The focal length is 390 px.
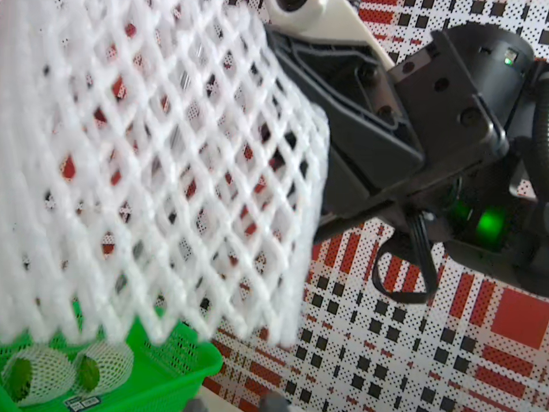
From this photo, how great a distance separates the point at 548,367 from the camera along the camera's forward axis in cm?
66.6

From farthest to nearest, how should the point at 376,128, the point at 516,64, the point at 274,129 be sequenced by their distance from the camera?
the point at 516,64 → the point at 376,128 → the point at 274,129

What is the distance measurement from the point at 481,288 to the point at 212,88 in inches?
27.86

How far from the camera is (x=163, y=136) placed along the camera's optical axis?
8.6 centimetres

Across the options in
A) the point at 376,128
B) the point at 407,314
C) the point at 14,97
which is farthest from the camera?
the point at 407,314

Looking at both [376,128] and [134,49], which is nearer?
[134,49]

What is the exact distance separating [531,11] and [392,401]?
25.93 inches

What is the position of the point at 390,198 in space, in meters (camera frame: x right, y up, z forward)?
(0.049, 0.003, 0.177)

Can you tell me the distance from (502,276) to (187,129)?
270 mm

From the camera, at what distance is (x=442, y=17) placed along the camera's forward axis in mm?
721

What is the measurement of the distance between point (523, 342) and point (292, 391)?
396 mm

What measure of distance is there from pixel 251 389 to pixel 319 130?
30.40 inches

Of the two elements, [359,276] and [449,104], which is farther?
[359,276]

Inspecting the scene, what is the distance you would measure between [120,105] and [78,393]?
657 mm

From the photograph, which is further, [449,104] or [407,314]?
[407,314]

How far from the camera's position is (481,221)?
0.860 ft

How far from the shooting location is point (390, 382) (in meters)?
0.726

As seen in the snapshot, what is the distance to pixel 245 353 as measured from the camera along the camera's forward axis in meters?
0.810

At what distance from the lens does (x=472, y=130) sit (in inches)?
6.52

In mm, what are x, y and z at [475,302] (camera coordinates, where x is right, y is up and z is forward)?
(328, -149, 695)

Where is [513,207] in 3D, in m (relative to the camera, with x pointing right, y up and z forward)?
(0.149, 0.000, 0.267)

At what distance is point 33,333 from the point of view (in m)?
0.073

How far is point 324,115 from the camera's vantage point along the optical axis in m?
0.135
